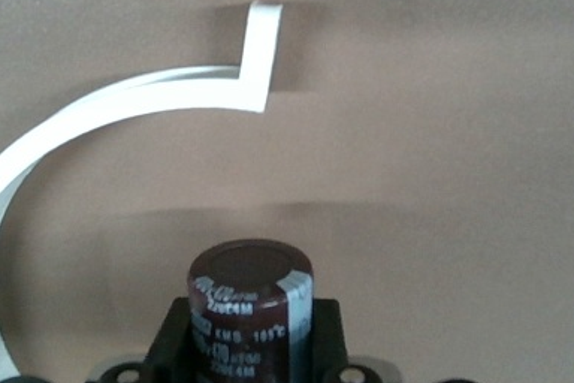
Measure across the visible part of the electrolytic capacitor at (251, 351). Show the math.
Real size ≈ 2.6 cm
Endpoints: (196, 351), (310, 351)
Size in pixels = 310 - 196 = 114 px
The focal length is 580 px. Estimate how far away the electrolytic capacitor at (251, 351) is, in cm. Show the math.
Depth = focal length * real size / size in pixels = 580 * 2.6 / 114 = 13.2 cm
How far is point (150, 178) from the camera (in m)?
0.173
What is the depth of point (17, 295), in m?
0.186
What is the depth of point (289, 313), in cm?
12.6
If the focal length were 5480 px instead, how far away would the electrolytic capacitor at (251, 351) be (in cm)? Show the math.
Depth = focal length * real size / size in pixels = 5480 * 2.6 / 114 = 125.0 cm
